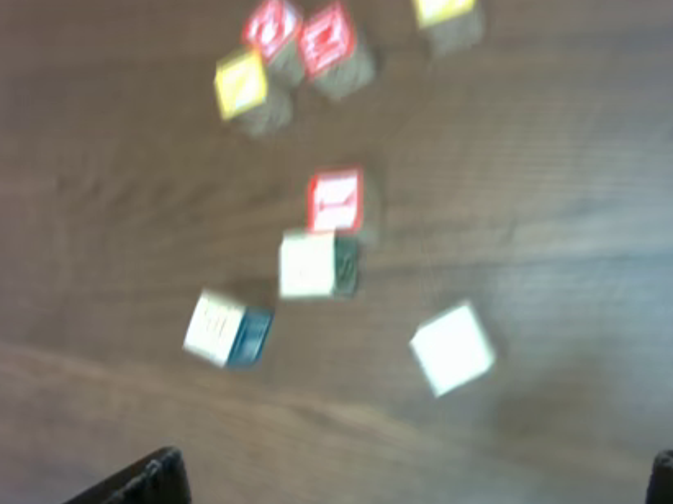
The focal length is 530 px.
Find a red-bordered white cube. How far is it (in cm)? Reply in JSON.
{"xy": [329, 35], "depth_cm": 28.3}
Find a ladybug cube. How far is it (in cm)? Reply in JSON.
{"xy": [272, 31], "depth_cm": 29.6}
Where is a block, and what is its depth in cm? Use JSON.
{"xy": [228, 329], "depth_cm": 28.4}
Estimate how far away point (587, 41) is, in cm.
27.4
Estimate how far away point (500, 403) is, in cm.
26.7
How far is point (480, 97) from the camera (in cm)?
28.8
